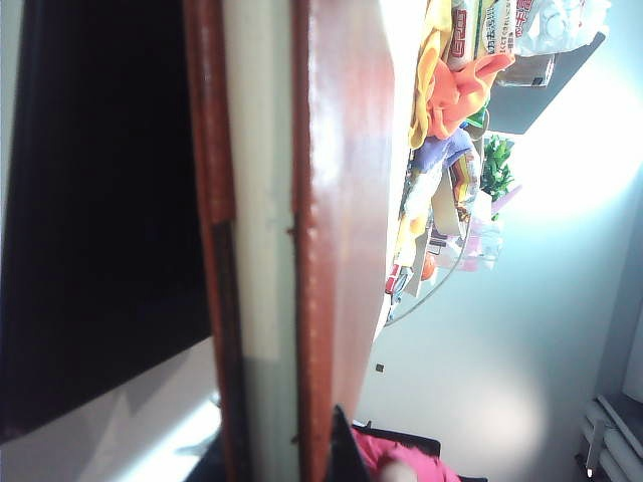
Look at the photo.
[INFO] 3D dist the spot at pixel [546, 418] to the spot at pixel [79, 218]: 5721 mm
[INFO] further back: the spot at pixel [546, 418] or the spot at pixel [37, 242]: The spot at pixel [546, 418]
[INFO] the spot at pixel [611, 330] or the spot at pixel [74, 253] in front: The spot at pixel [74, 253]
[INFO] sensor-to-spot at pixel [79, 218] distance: 85 mm
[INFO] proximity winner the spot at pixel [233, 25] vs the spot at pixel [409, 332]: The spot at pixel [233, 25]
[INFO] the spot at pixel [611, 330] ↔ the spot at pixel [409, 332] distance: 2070 mm
